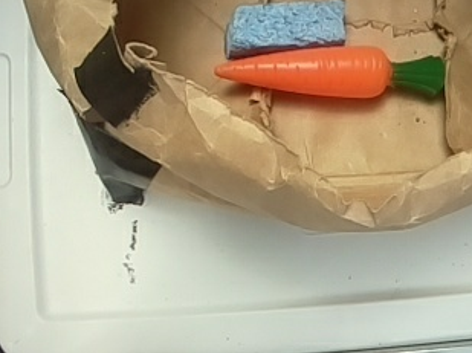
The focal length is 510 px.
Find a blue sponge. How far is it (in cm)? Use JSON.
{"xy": [284, 23], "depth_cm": 27.3}
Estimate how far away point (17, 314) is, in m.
0.295
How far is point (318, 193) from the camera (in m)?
0.164
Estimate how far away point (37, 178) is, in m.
0.300
